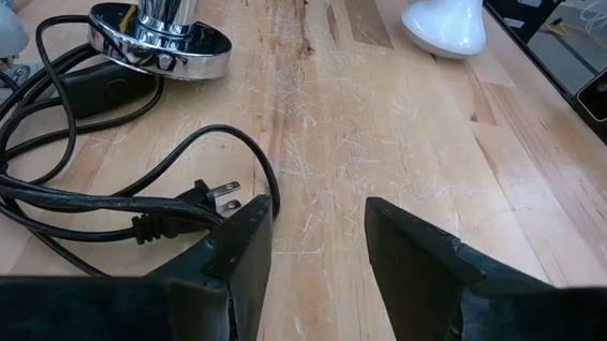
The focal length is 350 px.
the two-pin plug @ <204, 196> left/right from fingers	4.5 centimeters left.
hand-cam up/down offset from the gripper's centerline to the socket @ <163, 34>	5.0 centimeters up.
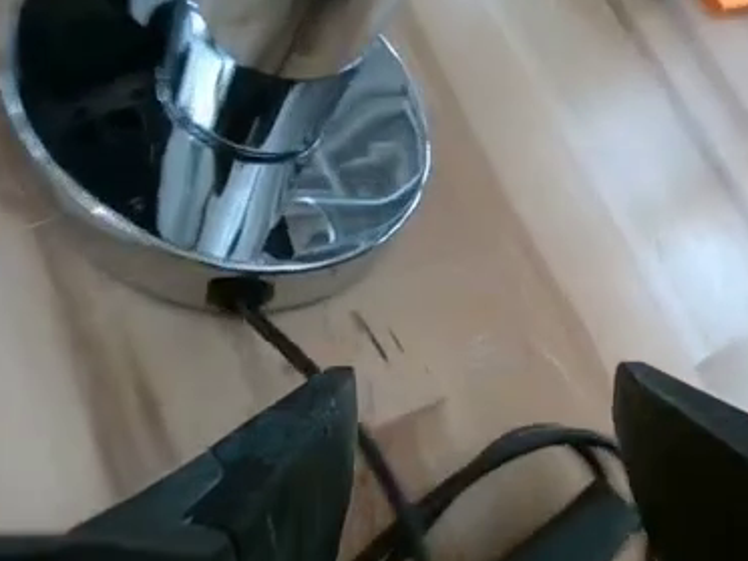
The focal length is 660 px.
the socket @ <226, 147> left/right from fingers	5.6 centimeters left.
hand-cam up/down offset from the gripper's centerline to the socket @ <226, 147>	3.4 centimeters up.
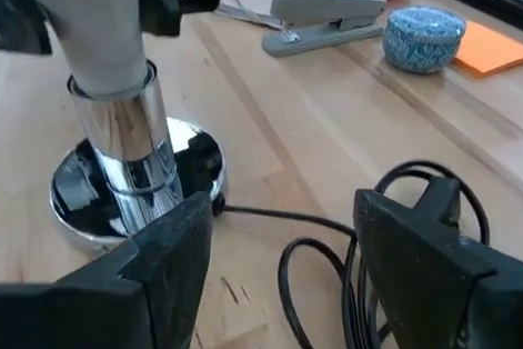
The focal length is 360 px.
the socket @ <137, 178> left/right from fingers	6.8 centimeters left.
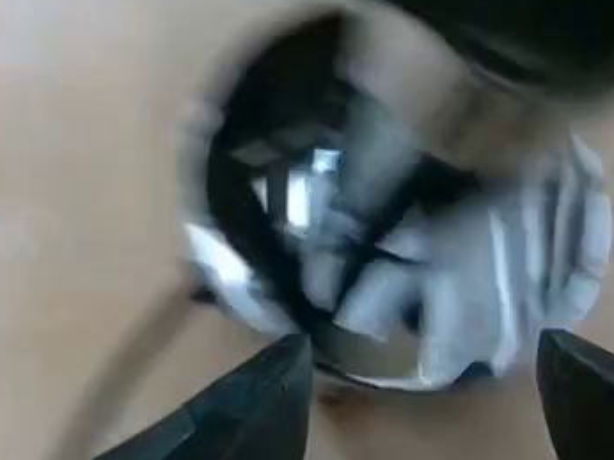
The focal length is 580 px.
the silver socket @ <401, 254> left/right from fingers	0.4 centimeters left.
